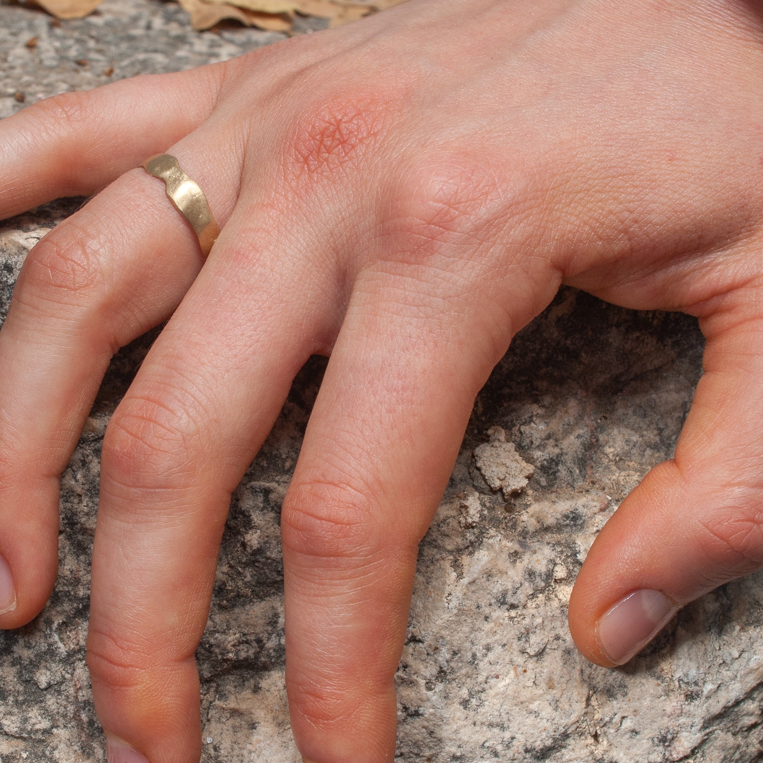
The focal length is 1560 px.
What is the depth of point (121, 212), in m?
0.27
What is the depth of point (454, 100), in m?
0.26
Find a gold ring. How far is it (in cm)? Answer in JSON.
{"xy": [186, 199], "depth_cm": 26.7}
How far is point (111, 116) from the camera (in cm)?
28.5
